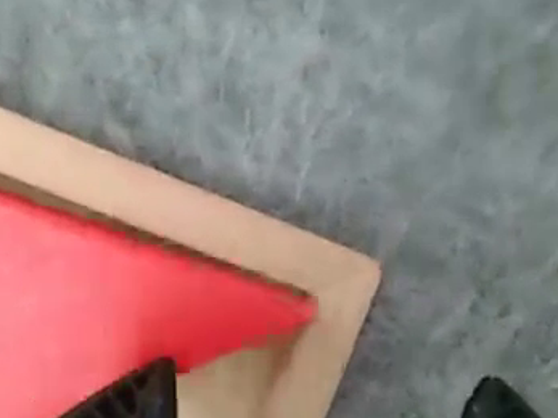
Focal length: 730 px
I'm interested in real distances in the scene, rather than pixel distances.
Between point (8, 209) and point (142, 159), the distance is 2.5cm.
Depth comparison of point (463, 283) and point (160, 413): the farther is point (463, 283).
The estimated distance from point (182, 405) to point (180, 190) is 4.4cm.
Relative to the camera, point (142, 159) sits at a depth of 13.3cm.
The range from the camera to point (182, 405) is 14.0cm.
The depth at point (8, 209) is 12.5cm.
